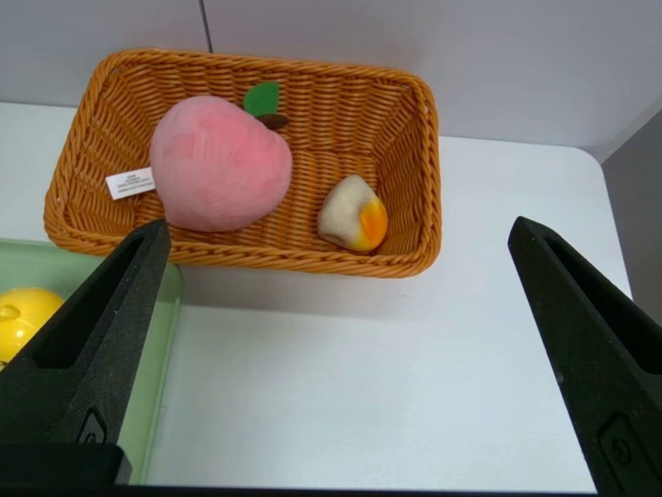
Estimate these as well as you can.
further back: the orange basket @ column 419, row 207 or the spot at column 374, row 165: spot at column 374, row 165
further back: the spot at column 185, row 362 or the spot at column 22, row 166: spot at column 22, row 166
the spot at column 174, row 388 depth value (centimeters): 35.8
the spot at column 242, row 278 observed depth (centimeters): 40.6
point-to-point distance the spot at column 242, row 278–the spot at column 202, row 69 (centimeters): 19.3
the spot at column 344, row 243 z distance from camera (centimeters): 38.4
